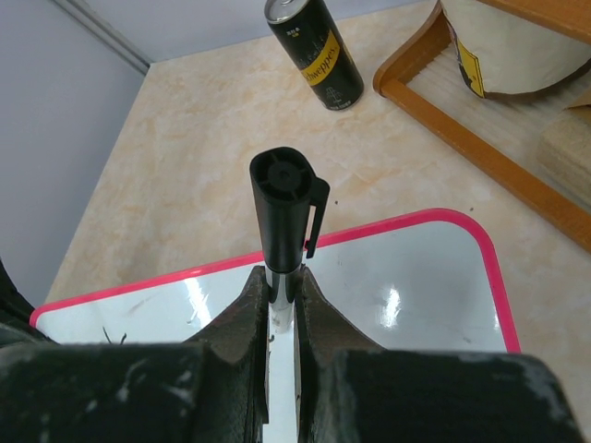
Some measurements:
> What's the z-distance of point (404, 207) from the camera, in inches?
14.4 in.
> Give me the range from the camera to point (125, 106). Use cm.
79.5 cm.
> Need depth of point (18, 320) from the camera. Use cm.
29.7 cm.
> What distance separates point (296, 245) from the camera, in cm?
9.2 cm.
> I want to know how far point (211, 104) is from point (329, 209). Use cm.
32.3 cm.
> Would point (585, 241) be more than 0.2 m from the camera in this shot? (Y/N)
Y.
